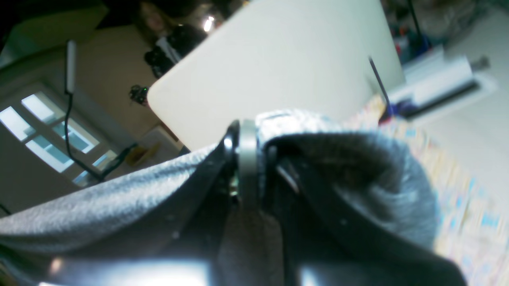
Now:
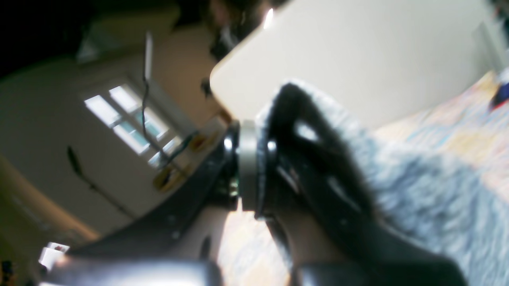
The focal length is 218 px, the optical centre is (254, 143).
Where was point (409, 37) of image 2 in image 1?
[320, 65]
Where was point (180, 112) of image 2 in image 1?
[112, 122]
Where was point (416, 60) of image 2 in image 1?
[327, 84]
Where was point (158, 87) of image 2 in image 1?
[83, 95]
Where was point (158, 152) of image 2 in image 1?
[85, 170]
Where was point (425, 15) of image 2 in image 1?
[330, 49]
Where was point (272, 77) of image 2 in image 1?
[209, 95]
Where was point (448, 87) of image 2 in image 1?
[351, 105]
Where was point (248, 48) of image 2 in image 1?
[184, 67]
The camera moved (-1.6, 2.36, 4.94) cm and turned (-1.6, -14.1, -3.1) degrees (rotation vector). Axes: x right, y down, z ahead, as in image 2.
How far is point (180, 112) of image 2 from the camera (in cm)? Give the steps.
In image 1: (112, 122)
Lens distortion: small
Without the rotation = (112, 122) rotated by (1.6, 14.1, 3.1) degrees = (180, 113)
Disparity in y = 113 - 112 = 1 px, too small to triangulate
Depth ≈ 392.7 cm
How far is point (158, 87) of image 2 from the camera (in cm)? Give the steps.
In image 1: (83, 95)
Lens distortion: small
Without the rotation = (83, 95) rotated by (1.6, 14.1, 3.1) degrees = (159, 89)
Disparity in y = 89 - 87 = 2 px, too small to triangulate
Depth ≈ 382.9 cm
